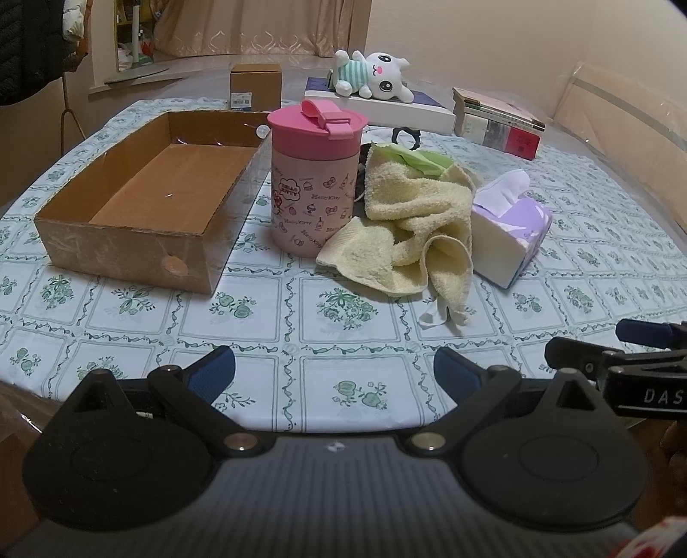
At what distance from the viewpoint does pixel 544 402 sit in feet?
0.213

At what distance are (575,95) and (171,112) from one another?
6.563 feet

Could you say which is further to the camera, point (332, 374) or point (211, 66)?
point (211, 66)

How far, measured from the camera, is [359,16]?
1.356 metres

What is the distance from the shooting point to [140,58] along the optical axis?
136.4 centimetres

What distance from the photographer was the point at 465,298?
10.50 inches

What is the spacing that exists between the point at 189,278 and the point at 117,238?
0.075 meters

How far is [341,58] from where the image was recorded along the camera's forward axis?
0.589 metres

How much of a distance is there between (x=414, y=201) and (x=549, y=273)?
21.0 centimetres

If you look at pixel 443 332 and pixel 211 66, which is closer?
pixel 443 332

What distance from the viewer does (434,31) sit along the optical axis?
1.173 meters

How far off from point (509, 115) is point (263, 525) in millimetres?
864

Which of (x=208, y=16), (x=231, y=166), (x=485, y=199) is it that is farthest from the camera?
(x=208, y=16)

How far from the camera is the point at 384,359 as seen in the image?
0.797 ft

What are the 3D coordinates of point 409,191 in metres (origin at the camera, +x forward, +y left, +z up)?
(0.313, -0.076, 0.081)

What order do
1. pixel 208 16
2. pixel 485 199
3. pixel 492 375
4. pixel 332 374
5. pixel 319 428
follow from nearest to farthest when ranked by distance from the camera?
1. pixel 492 375
2. pixel 319 428
3. pixel 332 374
4. pixel 485 199
5. pixel 208 16

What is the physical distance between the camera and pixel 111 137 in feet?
1.666

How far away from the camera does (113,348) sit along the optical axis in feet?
0.693

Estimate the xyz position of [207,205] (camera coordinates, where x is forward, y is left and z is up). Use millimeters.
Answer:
(362, 154, 79)

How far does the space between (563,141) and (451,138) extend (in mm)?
858

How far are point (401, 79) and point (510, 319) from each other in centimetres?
59.3

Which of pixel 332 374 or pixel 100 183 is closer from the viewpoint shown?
pixel 332 374

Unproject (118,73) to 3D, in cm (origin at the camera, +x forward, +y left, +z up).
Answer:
(122.9, 121.9, 111.6)
